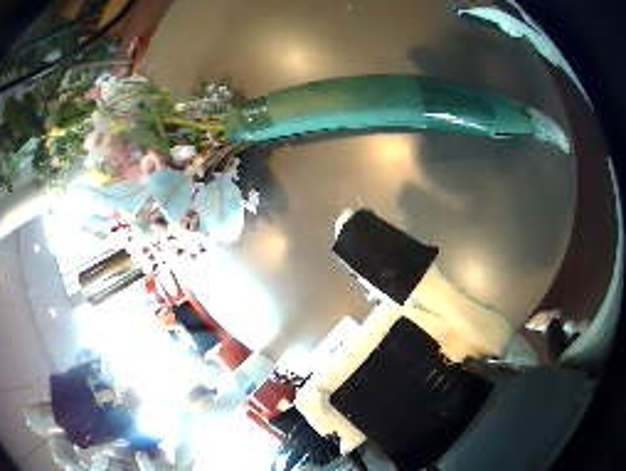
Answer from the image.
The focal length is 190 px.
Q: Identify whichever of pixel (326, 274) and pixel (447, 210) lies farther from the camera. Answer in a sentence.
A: It would be pixel (326, 274).
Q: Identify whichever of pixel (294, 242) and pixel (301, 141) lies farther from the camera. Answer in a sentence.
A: It would be pixel (294, 242).
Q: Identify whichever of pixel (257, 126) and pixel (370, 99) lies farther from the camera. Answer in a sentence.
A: It would be pixel (257, 126).
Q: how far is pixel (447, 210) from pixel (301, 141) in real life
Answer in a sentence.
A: The distance is about 0.142 m.
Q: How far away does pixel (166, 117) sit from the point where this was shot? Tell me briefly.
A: Estimated at 0.109 m.
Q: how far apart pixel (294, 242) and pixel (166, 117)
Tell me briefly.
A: Estimated: 0.187 m.
